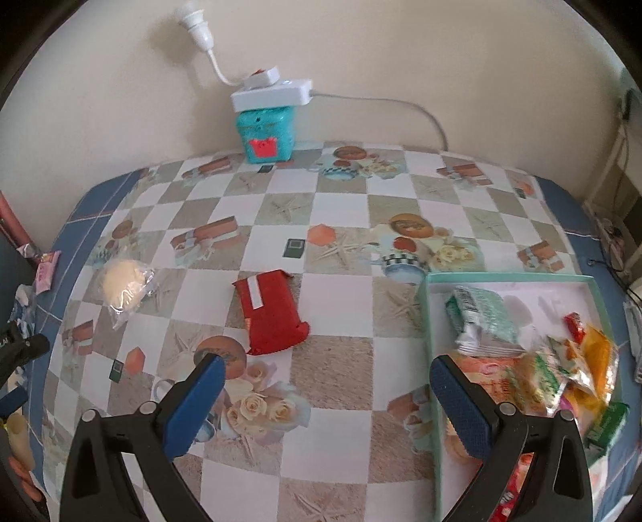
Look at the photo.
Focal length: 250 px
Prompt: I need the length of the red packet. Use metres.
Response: 0.068

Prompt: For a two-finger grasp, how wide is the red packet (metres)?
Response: 0.045

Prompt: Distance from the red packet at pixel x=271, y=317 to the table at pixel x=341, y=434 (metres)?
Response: 0.106

